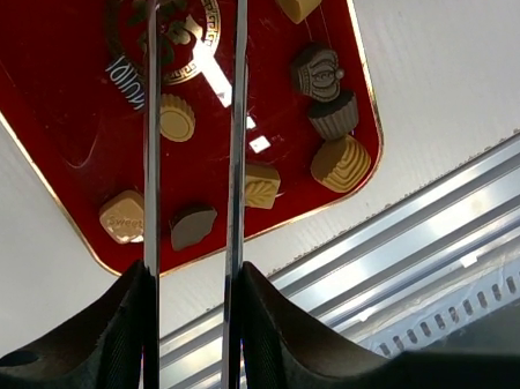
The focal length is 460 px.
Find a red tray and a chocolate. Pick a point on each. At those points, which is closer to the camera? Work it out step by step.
Red tray: pixel (20, 5), depth ≈ 20.3 cm
Chocolate: pixel (333, 118), depth ≈ 22.7 cm
Comparison: 20.3 < 22.7
Closer: red tray
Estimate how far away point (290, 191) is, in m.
0.26
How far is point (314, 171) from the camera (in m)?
0.25
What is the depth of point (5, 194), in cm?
24.9
